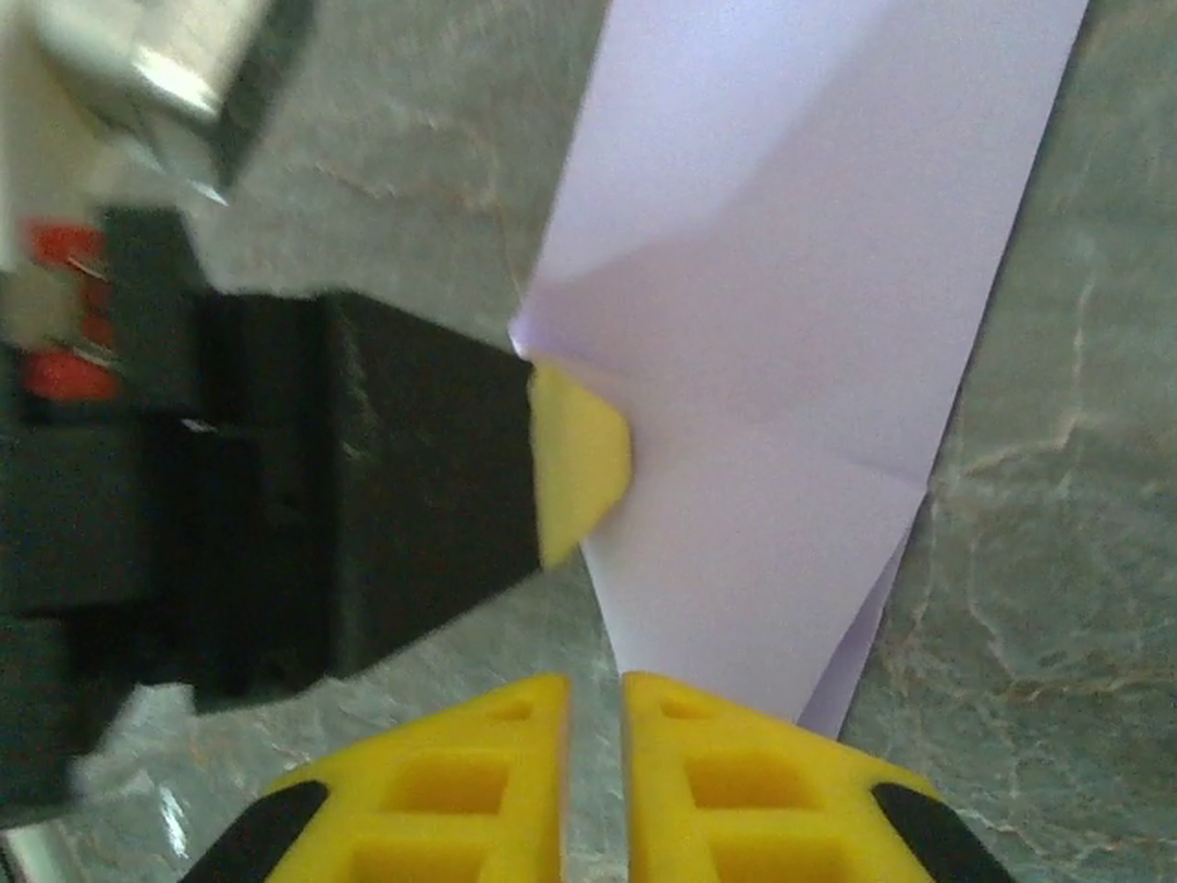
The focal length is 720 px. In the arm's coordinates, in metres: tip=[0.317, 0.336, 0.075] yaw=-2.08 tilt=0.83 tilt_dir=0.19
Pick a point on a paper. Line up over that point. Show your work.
Paper: at (791, 192)
Spot straight below the gripper: (759, 653)
Error right in the image ≈ 0.011 m
Error up in the image ≈ 0.089 m
Image right, in the arm's axes = (cos(yaw), sin(yaw)) = (cos(-2.08), sin(-2.08)) = (-0.487, -0.873)
Image up, in the arm's axes = (-sin(yaw), cos(yaw)) = (0.873, -0.487)
Move = error right * image right + error up * image up = 0.011 * (-0.487, -0.873) + 0.089 * (0.873, -0.487) = (0.072, -0.053) m
Target = tip + move = (0.317, 0.336) + (0.072, -0.053) = (0.389, 0.283) m
Distance to move = sqrt(0.072^2 + (-0.053)^2) = 0.089 m
Lined up before moving (within 0.02 m)? 0.089 >= 0.02, so no
